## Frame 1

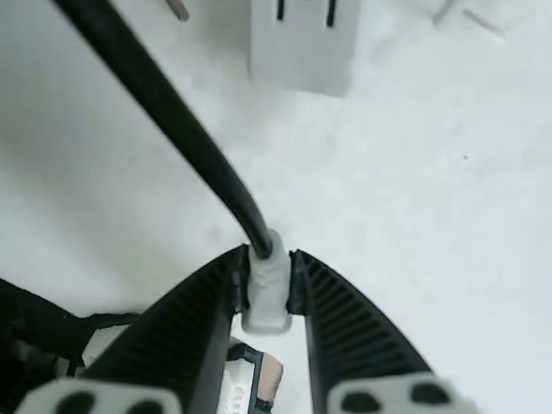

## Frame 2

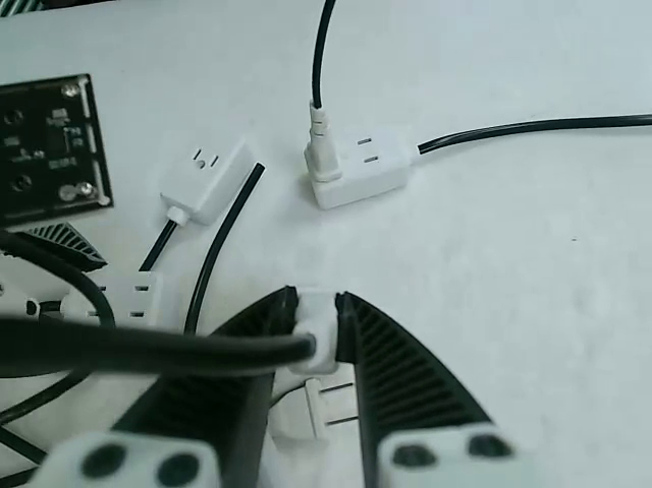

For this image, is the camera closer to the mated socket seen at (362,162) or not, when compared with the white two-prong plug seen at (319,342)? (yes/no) No.
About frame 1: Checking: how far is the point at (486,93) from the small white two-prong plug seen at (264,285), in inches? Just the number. 3.5
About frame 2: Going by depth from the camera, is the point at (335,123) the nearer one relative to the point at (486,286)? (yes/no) No.
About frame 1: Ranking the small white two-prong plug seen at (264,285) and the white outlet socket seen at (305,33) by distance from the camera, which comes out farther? small white two-prong plug
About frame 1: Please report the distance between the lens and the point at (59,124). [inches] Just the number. 6.3
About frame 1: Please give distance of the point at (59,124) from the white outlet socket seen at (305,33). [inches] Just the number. 4.2
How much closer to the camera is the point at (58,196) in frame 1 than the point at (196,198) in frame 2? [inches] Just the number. 2.1
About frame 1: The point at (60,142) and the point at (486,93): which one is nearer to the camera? point at (486,93)
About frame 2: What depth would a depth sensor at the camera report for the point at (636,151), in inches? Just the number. 9.1
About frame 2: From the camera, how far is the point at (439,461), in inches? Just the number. 2.9
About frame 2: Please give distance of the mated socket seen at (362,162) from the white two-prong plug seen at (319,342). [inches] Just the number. 5.0
